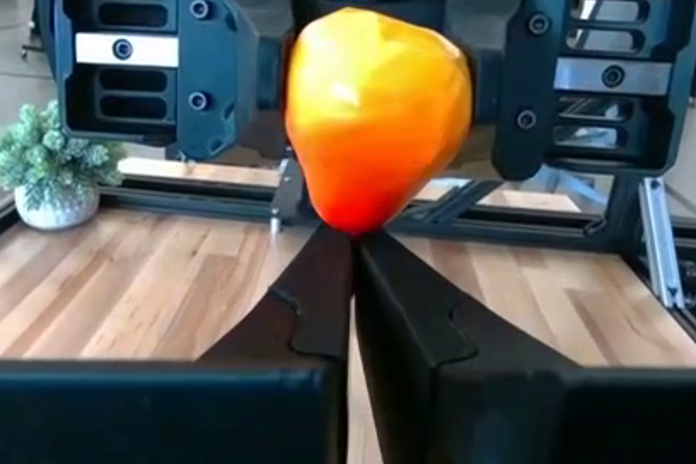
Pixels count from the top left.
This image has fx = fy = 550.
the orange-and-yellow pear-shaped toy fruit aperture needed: 32 mm
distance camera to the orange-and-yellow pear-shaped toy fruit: 88 mm
